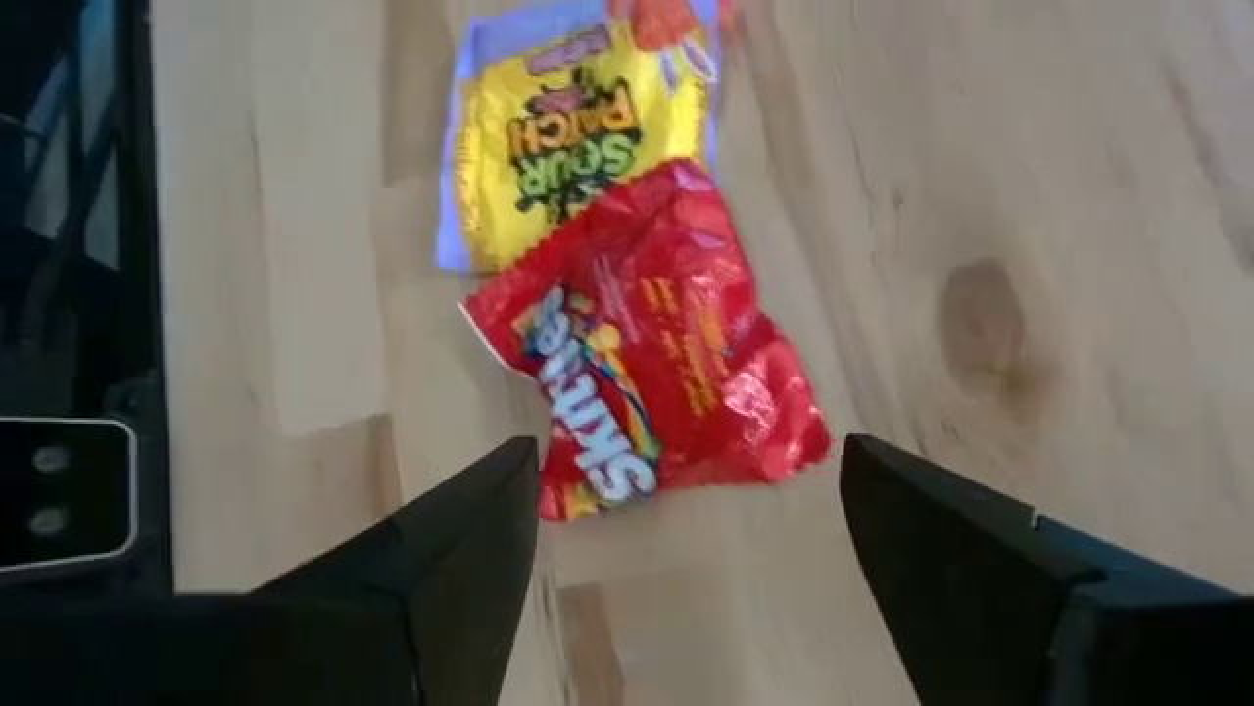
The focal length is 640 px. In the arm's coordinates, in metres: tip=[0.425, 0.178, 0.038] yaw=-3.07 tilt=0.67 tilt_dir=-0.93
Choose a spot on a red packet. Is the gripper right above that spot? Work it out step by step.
Red packet: pixel (657, 373)
Going straight down, the gripper lands at: (747, 465)
Gap right in the image ≈ -0.019 m
Gap up in the image ≈ 0.020 m
Image right, in the arm's axes = (cos(yaw), sin(yaw)) = (cos(-3.07), sin(-3.07)) = (-0.997, -0.072)
Image up, in the arm's axes = (-sin(yaw), cos(yaw)) = (0.072, -0.997)
Move = gap right · image right + gap up · image up = -0.019 · (-0.997, -0.072) + 0.020 · (0.072, -0.997) = (0.020, -0.019) m
Goal = tip + move = (0.425, 0.178) + (0.020, -0.019) = (0.445, 0.159) m
Distance to move = √(0.020² + (-0.019)²) = 0.028 m
Lined up (within 0.02 m)? 0.028 ≥ 0.02, so no
